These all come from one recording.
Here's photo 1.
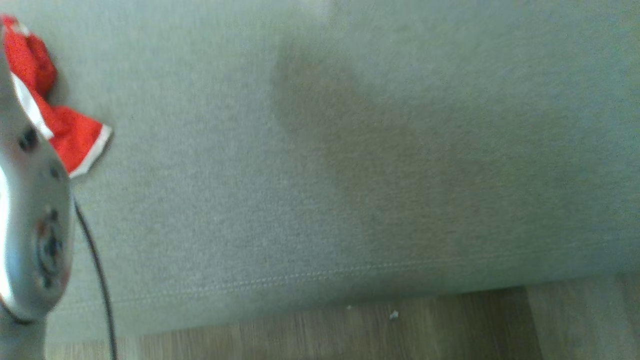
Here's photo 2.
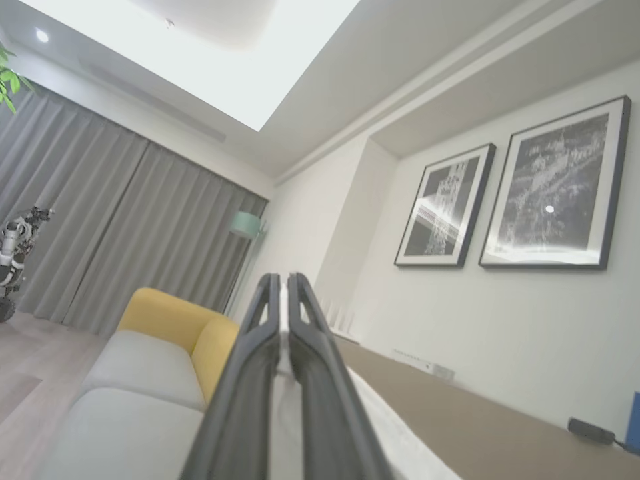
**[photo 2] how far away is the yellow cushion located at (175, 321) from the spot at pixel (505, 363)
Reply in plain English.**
The estimated distance from the yellow cushion located at (175, 321) to the spot at pixel (505, 363) is 224 centimeters.

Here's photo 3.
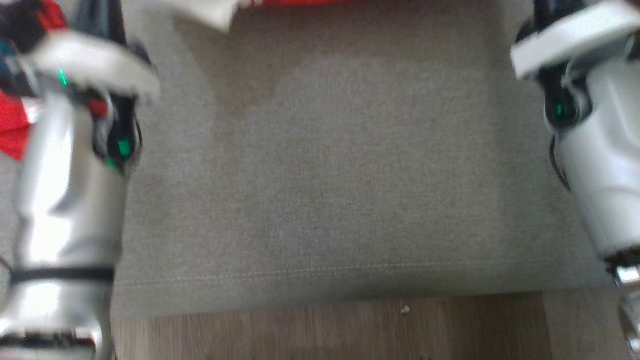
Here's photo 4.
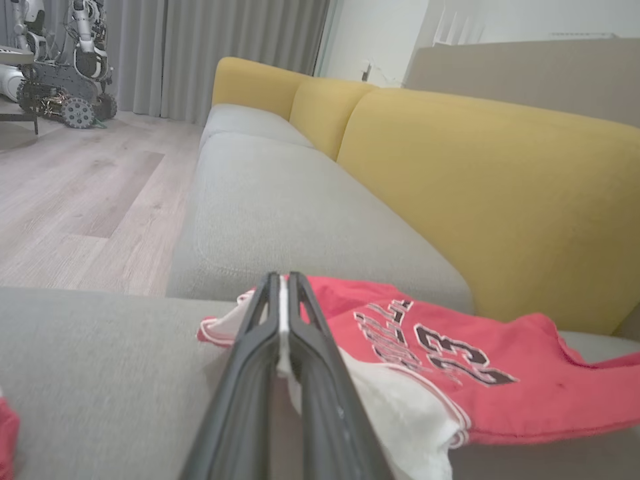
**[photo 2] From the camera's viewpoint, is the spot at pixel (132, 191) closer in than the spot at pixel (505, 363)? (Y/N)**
N

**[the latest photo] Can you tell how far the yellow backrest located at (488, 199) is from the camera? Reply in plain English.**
The yellow backrest located at (488, 199) appears at a camera distance of 73 centimeters.

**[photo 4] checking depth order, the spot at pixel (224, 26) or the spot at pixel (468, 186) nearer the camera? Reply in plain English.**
Depth-wise, of the spot at pixel (224, 26) and the spot at pixel (468, 186), the nearer is the spot at pixel (468, 186).

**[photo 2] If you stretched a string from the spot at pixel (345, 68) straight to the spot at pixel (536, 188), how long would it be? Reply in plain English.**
distance from the spot at pixel (345, 68) to the spot at pixel (536, 188) is roughly 132 centimeters

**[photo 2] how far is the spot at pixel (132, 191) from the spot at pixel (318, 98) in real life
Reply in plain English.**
As the crow flies, the spot at pixel (318, 98) to the spot at pixel (132, 191) is 213 centimeters.

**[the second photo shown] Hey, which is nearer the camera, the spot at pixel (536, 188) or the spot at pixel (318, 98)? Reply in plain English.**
In the comparison between the spot at pixel (536, 188) and the spot at pixel (318, 98), the closer to the camera is the spot at pixel (536, 188).

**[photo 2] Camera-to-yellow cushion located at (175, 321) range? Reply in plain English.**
The depth of the yellow cushion located at (175, 321) is 247 centimeters.

